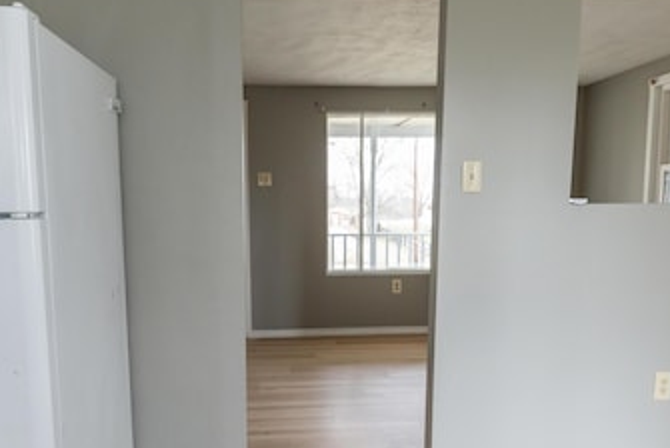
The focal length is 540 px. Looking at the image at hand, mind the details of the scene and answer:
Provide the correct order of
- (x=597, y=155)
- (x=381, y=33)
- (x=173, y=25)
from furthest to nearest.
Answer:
(x=597, y=155)
(x=381, y=33)
(x=173, y=25)

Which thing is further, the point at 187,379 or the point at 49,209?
the point at 187,379

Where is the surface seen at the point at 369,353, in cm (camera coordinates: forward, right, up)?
(453, 28, -111)

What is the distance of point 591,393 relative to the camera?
2318 millimetres

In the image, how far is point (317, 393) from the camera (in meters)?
3.51

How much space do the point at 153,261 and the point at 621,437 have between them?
2128mm

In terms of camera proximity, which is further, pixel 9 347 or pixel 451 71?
pixel 451 71

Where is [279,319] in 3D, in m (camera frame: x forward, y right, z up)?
(5.06, -0.55, -0.92)

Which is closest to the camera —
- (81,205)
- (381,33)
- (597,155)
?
(81,205)

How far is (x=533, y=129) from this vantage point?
2232mm

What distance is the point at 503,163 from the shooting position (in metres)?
2.23

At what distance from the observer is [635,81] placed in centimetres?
457

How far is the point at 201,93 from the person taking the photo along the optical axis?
6.75ft

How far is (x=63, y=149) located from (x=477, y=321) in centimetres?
166

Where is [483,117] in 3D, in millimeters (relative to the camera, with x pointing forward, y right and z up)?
(2205, 574, 410)

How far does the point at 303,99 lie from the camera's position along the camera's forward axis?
502cm

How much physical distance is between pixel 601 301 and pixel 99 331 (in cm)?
198

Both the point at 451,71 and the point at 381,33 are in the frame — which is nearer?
the point at 451,71

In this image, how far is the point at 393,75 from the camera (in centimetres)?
462

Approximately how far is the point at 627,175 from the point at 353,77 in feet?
7.94

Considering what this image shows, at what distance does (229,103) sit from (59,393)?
120 centimetres

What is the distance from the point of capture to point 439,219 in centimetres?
221

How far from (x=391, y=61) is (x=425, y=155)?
140 cm
